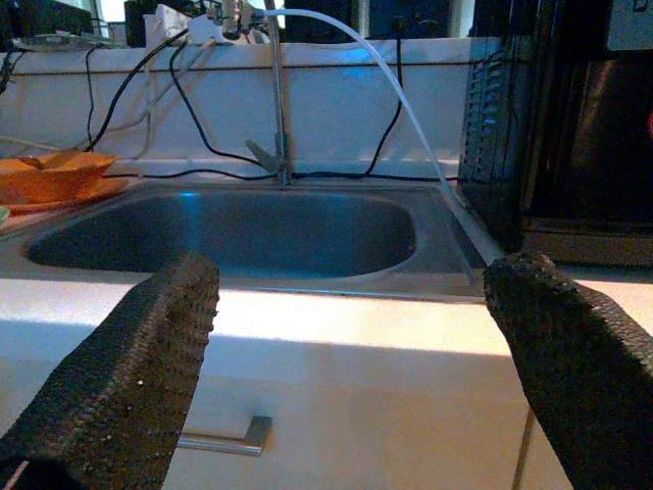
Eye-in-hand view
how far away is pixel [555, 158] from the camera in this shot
About 34.7 centimetres
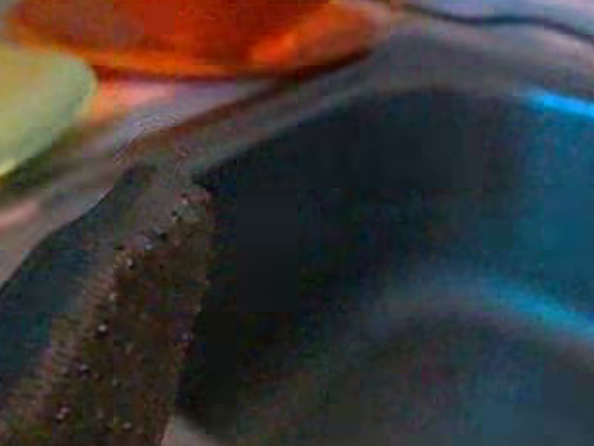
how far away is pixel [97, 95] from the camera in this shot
About 39.6 centimetres
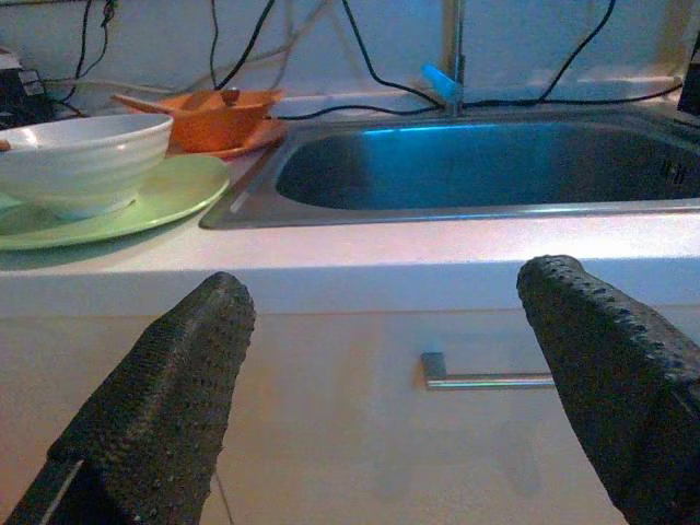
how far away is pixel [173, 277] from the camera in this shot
About 27.8 centimetres
